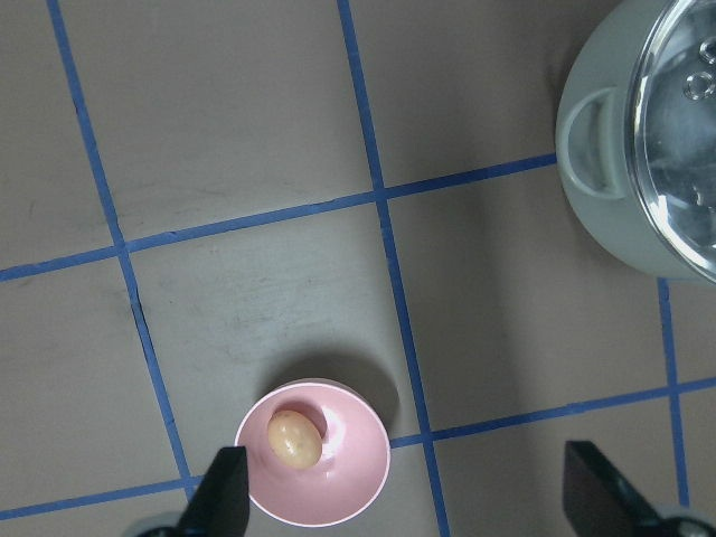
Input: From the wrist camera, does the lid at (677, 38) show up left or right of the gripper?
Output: right
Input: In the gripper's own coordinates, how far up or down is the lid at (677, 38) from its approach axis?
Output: 7.3 inches up
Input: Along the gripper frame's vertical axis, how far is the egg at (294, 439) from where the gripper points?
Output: 4.9 inches down
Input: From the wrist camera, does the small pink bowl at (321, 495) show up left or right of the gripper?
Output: left
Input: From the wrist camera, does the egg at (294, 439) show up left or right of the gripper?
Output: left
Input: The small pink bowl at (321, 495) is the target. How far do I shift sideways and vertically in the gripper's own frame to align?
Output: 1.9 inches to the left, then 7.3 inches down
